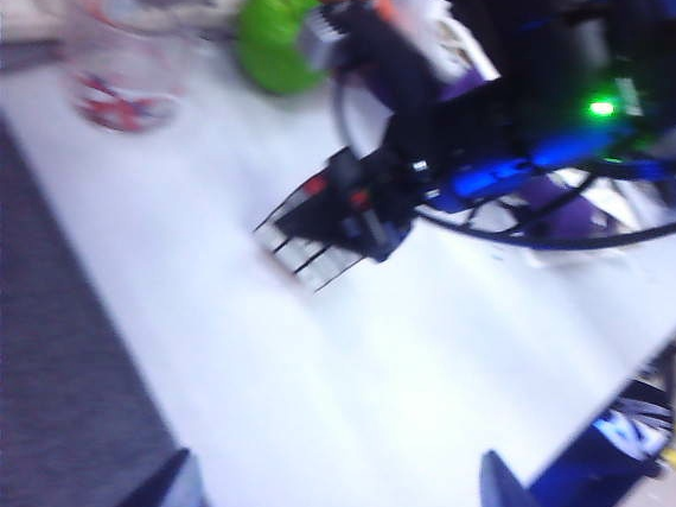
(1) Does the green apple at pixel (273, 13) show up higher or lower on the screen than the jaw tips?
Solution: Higher.
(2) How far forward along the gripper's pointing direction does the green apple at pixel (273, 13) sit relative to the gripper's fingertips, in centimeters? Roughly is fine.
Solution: 37 cm.
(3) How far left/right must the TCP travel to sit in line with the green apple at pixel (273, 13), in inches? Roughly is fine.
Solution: 3 in to the left.
